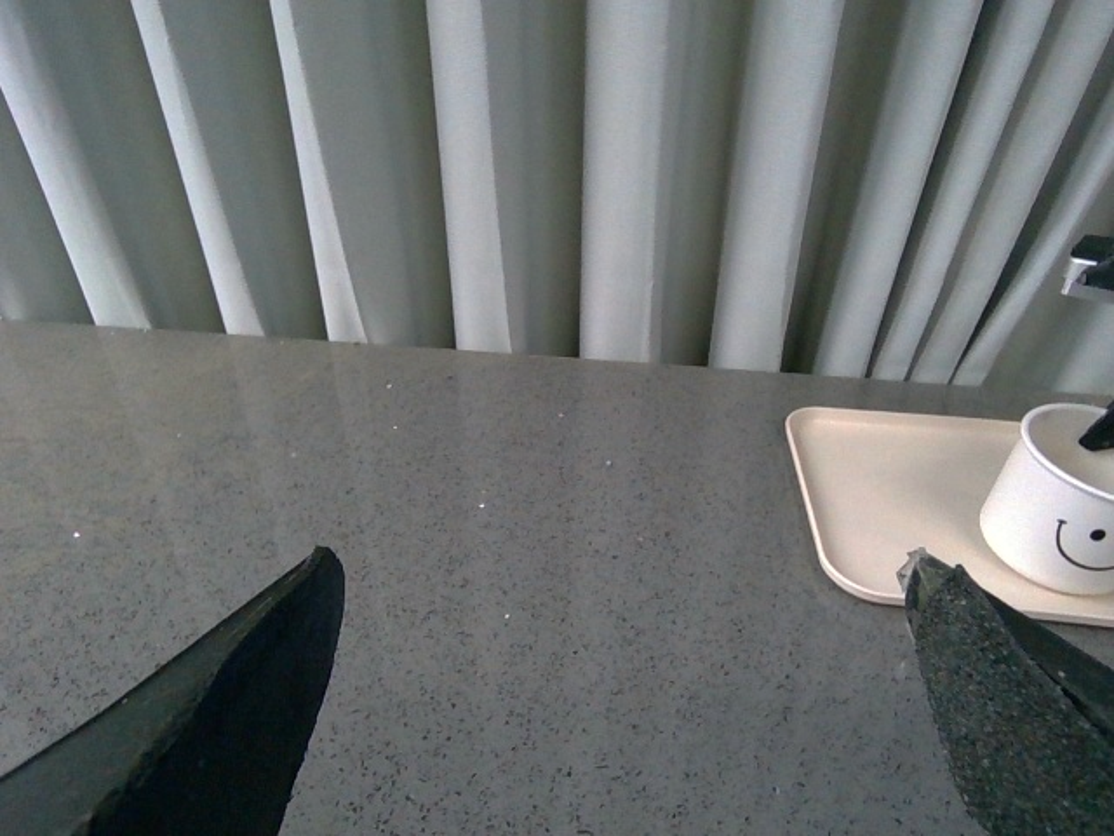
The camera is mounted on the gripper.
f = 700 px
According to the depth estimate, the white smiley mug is 39.9 cm from the camera.
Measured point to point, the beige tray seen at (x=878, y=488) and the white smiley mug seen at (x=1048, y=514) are 13.1 cm apart.
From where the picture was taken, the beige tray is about 52.3 cm away.
